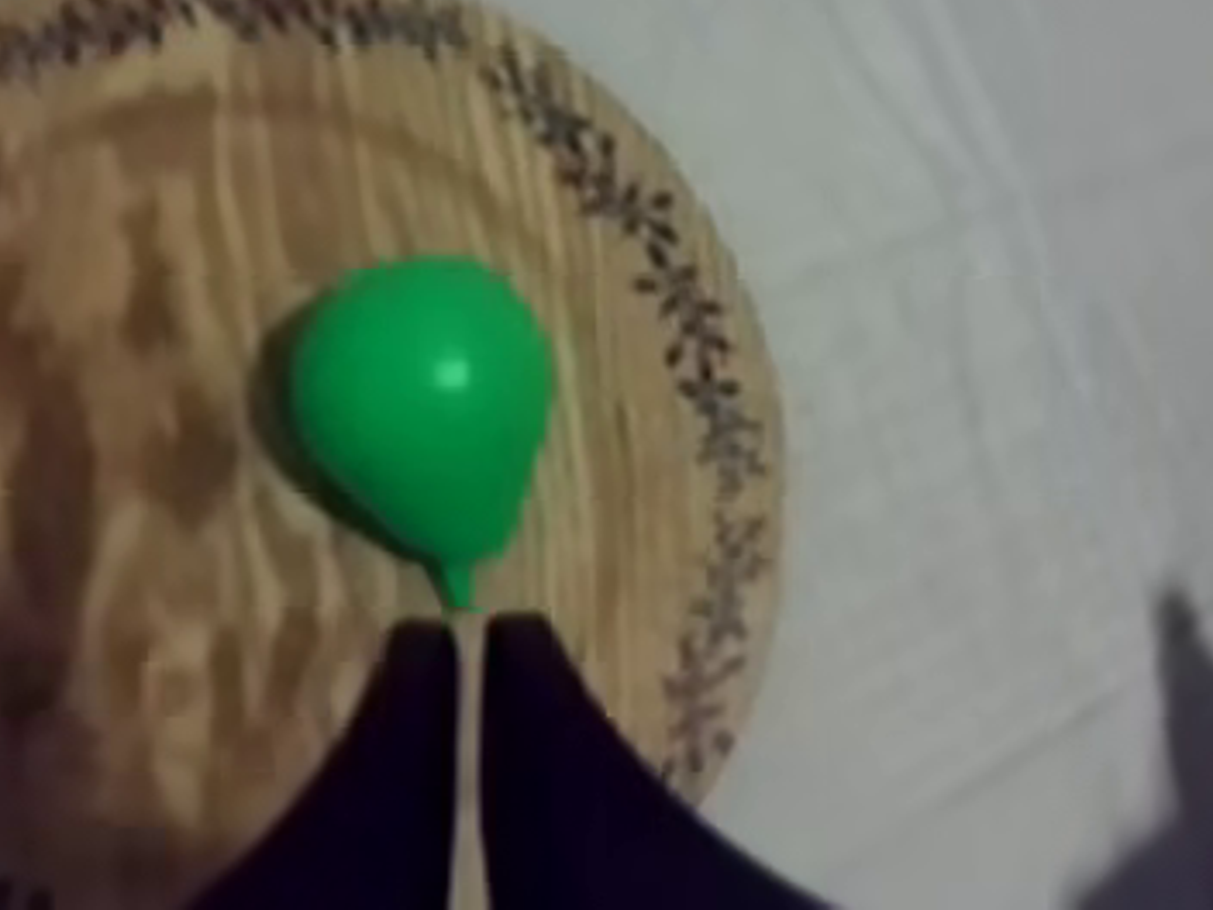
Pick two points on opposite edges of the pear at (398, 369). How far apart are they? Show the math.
Actual size ≈ 7.5 cm
Edge pixels: (318, 297), (533, 491)
Size in the image = sqrt((533 - 318)^2 + (491 - 297)^2) = 290 px
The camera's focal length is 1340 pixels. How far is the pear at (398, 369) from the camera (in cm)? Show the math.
Depth = focal length * actual size / size in the image = 1340 * 7.5 / 290 = 34.7 cm
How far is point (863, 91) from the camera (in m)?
0.454
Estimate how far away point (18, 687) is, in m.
0.330
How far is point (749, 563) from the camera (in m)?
0.379
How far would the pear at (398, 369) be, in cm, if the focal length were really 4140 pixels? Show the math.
Depth = focal length * actual size / size in the image = 4140 * 7.5 / 290 = 107.1 cm
